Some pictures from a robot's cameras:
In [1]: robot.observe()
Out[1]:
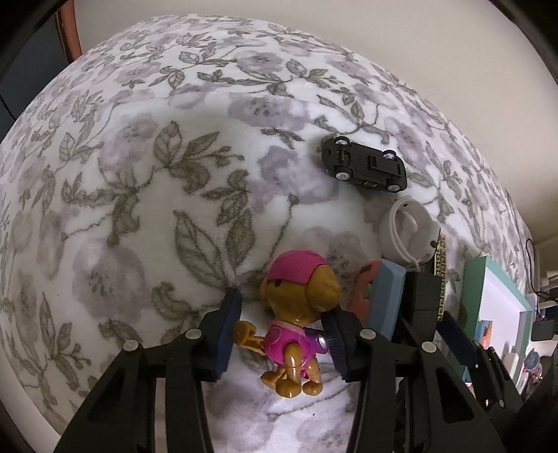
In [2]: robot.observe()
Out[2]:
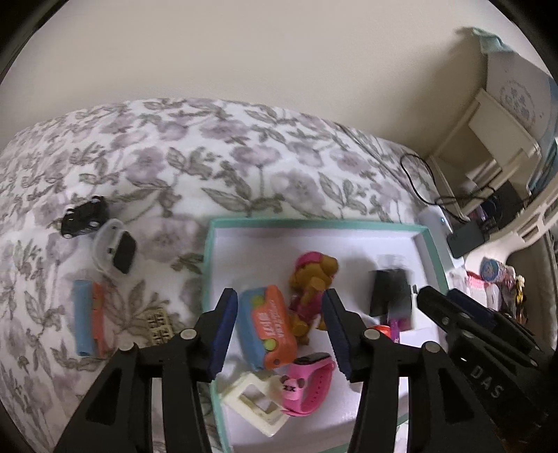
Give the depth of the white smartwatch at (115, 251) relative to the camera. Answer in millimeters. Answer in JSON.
{"value_mm": 148}
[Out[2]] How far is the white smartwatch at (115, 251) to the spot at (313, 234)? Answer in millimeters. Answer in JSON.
{"value_mm": 197}
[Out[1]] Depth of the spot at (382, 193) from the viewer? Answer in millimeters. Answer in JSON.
{"value_mm": 165}
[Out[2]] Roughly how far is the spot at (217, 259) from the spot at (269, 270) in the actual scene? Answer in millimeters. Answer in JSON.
{"value_mm": 51}
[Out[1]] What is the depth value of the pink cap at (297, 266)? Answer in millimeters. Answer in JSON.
{"value_mm": 98}
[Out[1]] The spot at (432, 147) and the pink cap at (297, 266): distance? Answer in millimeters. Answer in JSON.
{"value_mm": 259}
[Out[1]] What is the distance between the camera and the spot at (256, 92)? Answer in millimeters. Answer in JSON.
{"value_mm": 176}
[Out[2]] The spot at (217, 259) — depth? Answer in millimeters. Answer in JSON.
{"value_mm": 197}
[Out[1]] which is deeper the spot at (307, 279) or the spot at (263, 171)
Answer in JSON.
{"value": "spot at (263, 171)"}
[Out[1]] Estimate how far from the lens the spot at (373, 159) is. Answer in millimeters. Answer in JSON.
{"value_mm": 145}
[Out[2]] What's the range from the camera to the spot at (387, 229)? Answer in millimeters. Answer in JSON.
{"value_mm": 244}
